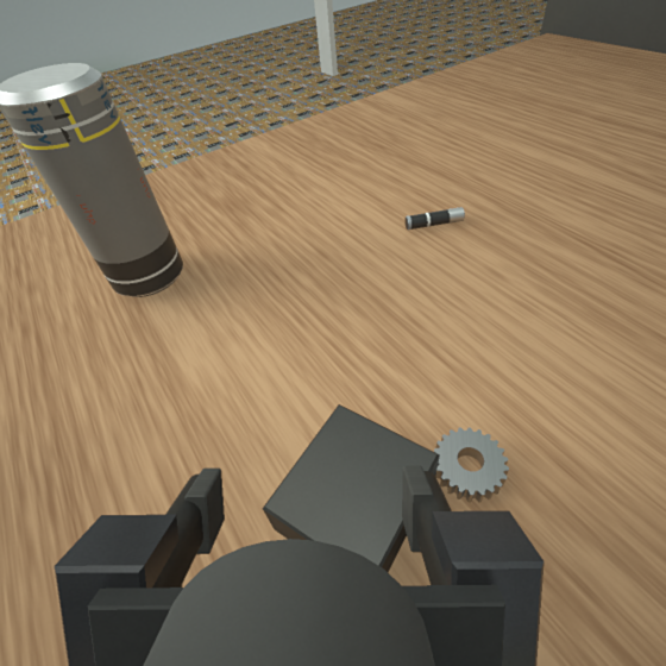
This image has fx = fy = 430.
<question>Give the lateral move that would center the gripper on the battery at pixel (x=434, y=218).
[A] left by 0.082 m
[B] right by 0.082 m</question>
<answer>B</answer>
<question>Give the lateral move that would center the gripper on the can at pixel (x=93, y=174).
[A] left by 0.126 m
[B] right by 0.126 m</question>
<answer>A</answer>
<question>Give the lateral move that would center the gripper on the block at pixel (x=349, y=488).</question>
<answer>Right by 0.014 m</answer>
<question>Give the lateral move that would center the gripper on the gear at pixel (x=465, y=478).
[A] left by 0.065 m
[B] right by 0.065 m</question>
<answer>B</answer>
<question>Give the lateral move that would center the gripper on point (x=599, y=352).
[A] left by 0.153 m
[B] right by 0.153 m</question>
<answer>B</answer>
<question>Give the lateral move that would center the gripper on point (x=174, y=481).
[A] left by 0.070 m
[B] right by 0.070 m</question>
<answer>A</answer>
